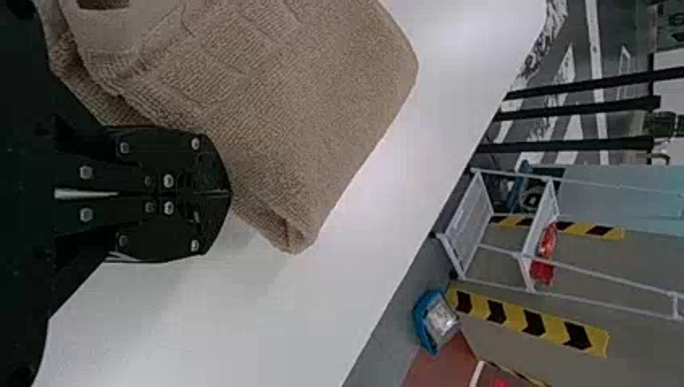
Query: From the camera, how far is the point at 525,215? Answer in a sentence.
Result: The camera is separated from the point at 525,215 by 2.24 m.
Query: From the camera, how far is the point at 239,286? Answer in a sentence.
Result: The camera is separated from the point at 239,286 by 0.23 m.
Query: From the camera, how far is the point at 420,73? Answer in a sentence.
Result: The camera is separated from the point at 420,73 by 0.37 m.
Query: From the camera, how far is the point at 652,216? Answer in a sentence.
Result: The camera is separated from the point at 652,216 by 1.85 m.
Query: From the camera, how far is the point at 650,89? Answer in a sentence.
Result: The camera is separated from the point at 650,89 by 7.97 m.
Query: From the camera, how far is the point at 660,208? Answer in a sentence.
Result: The camera is separated from the point at 660,208 by 1.86 m.
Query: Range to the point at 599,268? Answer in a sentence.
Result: Looking through the camera, the point at 599,268 is about 1.79 m away.
